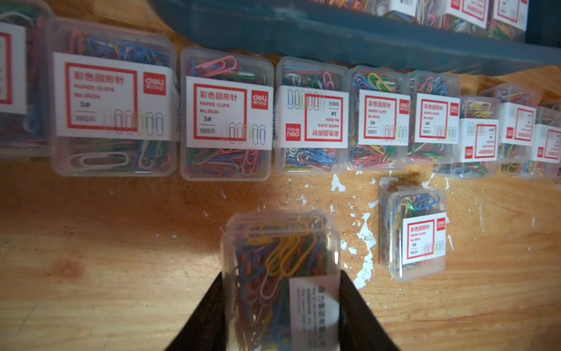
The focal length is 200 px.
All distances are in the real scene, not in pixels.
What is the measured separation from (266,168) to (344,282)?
0.233 ft

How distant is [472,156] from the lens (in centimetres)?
17.3

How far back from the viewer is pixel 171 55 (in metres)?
0.11

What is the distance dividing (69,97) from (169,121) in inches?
1.65

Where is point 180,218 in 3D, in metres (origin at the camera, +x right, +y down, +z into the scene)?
(-0.068, 0.030, 0.130)

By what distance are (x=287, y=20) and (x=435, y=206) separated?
7.00 inches

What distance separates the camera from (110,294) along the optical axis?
122 mm

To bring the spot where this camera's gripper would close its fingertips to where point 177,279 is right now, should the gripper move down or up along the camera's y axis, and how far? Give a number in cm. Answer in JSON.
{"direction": "down", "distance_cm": 1.8}

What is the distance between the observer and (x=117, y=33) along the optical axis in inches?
3.90

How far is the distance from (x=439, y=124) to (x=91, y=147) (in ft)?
0.76

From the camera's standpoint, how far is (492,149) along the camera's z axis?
0.18m

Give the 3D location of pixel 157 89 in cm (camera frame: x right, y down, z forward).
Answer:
(-6.5, -3.8, 10.0)

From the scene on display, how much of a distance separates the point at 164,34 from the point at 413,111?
18.0 centimetres

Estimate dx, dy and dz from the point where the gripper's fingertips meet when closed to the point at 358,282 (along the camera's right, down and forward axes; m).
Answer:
(0.067, 0.043, 0.080)

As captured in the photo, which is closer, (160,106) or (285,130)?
(160,106)

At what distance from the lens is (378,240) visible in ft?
0.59

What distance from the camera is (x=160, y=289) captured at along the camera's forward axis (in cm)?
12.9

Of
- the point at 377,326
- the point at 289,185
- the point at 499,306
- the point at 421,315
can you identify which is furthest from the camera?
the point at 499,306

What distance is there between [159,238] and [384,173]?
0.596 ft

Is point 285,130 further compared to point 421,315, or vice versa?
point 421,315

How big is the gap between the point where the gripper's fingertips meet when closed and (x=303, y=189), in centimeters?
7.1

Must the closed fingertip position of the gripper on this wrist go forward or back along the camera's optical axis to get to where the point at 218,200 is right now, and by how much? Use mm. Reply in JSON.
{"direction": "forward", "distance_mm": 41}

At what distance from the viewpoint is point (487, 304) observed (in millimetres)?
232

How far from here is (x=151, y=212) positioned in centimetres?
12.5

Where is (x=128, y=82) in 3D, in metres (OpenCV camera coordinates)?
(-0.076, -0.040, 0.096)

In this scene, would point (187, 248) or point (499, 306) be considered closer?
point (187, 248)

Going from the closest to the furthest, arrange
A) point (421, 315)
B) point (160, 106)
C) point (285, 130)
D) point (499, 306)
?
point (160, 106) → point (285, 130) → point (421, 315) → point (499, 306)
